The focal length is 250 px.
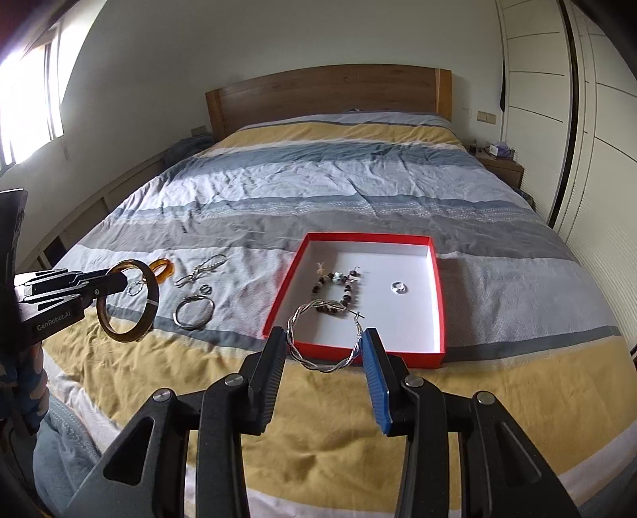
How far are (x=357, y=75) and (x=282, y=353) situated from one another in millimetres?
1819

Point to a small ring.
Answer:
(398, 287)

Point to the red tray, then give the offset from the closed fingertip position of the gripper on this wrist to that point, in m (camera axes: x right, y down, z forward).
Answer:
(436, 287), offset (0.146, -0.016, 0.169)

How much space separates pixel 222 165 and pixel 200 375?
1.07 m

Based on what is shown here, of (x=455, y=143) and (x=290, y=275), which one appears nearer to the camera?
(x=290, y=275)

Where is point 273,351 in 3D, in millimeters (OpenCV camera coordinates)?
(-20, 32, 94)

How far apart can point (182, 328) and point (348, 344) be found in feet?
0.81

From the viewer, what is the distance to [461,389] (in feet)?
0.71

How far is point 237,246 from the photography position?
45.6cm

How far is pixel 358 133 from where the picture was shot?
118.5 cm

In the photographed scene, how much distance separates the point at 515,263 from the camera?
34.9cm

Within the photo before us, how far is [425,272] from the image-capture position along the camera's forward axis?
0.35 meters

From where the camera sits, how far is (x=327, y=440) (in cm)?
20.0

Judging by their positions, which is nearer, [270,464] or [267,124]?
[270,464]

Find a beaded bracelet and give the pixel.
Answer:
[339,293]

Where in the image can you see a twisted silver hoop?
(323, 341)

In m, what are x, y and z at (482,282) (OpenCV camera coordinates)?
(0.246, 0.017, 0.325)

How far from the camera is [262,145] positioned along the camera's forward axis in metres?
1.23

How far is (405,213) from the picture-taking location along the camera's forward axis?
0.51 meters

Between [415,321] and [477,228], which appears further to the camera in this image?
[477,228]

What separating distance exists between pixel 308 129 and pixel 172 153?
123.5cm
